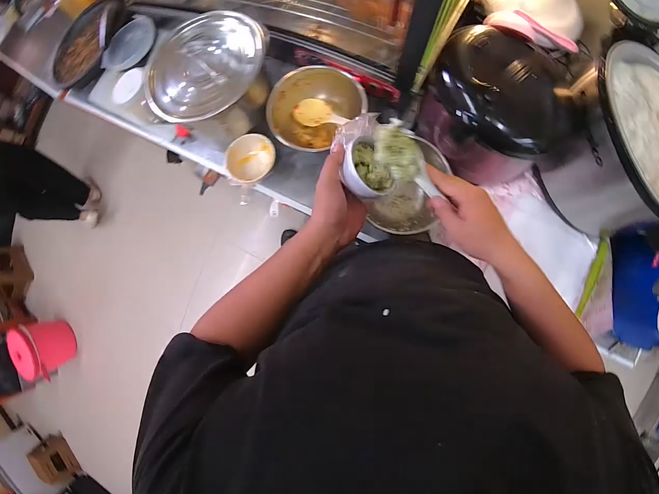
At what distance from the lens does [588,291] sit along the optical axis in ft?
1.94

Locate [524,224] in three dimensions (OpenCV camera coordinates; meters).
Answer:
(0.412, -0.048, 0.590)

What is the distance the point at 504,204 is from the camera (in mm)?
609

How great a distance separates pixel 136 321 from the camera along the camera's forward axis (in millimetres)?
1696

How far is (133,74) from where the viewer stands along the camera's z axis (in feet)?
1.77

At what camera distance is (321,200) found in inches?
16.29

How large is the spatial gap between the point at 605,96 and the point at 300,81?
1.896ft

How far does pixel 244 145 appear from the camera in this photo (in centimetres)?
61.9

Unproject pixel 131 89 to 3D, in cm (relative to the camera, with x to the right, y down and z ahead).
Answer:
(-44.6, -33.7, 54.2)

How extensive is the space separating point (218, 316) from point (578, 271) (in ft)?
2.45

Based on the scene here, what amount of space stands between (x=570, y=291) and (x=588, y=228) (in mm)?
162

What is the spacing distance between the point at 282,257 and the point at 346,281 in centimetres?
9.8

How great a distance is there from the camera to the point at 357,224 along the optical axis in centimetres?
44.5

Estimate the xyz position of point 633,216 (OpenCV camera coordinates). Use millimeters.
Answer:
(720, -73, 505)

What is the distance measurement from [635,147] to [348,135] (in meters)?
0.53

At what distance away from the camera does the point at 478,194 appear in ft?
1.23

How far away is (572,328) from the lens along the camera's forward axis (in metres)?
0.32
